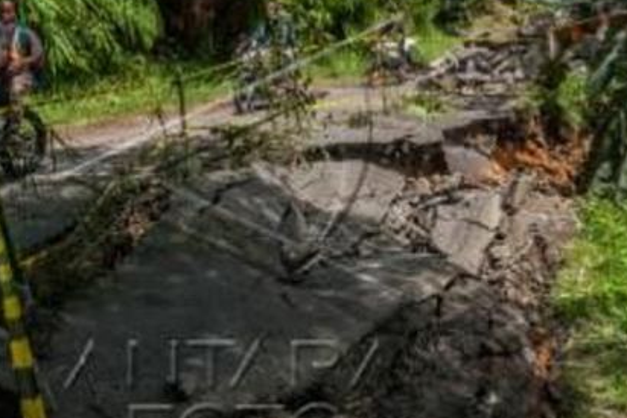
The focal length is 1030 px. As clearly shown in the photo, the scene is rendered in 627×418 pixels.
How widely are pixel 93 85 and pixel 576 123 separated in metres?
7.01

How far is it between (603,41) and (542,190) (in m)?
2.01

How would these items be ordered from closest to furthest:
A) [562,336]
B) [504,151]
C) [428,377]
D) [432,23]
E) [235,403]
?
[235,403], [428,377], [562,336], [504,151], [432,23]

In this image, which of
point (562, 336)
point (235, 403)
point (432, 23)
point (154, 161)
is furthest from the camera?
point (432, 23)

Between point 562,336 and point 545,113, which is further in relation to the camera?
point 545,113

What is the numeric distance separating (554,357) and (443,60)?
13.5 metres

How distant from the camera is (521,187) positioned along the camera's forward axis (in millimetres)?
10151

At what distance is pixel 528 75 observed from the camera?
15336mm

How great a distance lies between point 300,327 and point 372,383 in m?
0.53

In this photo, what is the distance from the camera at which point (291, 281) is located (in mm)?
6292

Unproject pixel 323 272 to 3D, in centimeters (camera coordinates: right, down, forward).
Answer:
(6, 41, 654)

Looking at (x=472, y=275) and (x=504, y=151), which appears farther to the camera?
(x=504, y=151)

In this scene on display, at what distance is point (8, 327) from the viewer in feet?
13.7

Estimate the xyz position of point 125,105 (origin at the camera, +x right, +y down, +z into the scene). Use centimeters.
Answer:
(-271, -149, 1473)

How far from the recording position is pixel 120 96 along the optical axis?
1511cm

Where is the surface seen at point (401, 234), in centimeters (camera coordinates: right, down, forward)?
(66, 20, 787)

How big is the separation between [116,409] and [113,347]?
0.55 m

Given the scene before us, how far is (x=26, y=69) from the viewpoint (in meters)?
8.75

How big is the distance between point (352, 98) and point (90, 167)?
6.43 meters

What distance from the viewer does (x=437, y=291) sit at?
6636 millimetres

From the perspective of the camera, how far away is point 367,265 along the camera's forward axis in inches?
267

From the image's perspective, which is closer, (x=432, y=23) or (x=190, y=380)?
(x=190, y=380)

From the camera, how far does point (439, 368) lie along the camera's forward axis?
18.9ft
